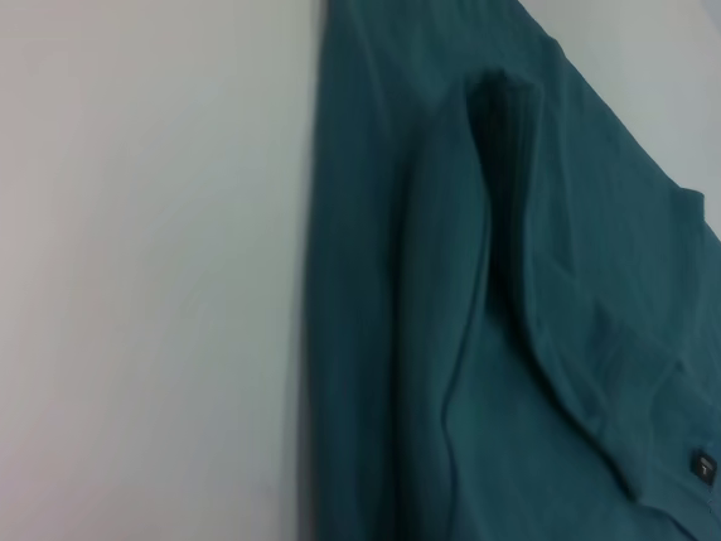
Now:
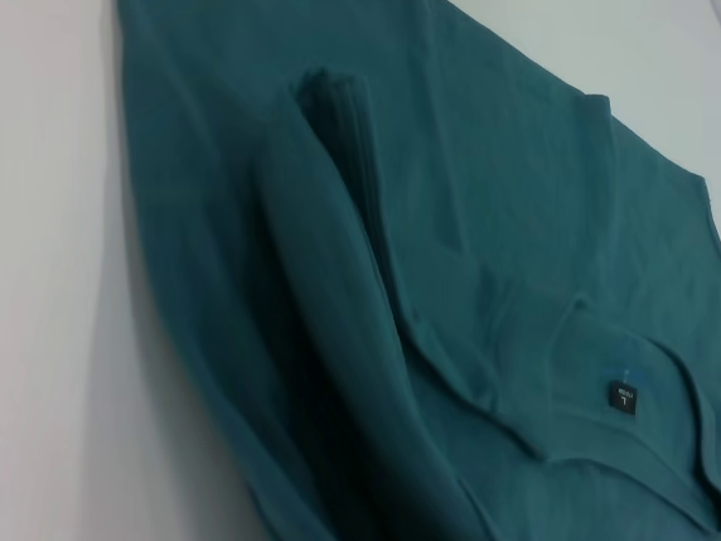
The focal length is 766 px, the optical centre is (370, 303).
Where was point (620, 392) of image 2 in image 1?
[702, 461]
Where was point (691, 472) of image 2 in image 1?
out of view
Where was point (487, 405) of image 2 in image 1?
[595, 429]
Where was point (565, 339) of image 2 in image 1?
[662, 393]
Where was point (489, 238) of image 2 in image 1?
[598, 284]
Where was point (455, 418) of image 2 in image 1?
[563, 433]
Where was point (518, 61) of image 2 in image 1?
[629, 140]
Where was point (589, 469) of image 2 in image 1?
[669, 525]
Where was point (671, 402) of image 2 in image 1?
out of view
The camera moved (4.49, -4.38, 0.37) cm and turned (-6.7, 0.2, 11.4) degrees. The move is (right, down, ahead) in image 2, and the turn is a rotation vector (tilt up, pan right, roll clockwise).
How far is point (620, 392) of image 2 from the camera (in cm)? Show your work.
In image 1: (702, 461)
Lens distortion: small
Corrected for the turn = (702, 461) rotated by (6.7, -0.2, -11.4) degrees = (710, 303)
Parallax in x = 710 − 620 = 90 px
Pixels from centre = 710 − 370 = 340 px
Depth = (focal length × move right − pixels from centre × move ahead) / parallax = (766 × 4.49 − 340 × 0.37) / 90 = (3439.34 − 125.8) / 90 = 3313.54 / 90 = 36.8 cm
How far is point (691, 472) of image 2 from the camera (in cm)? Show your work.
In image 1: out of view, so can't triangulate
Estimated depth ≈ 41.0 cm
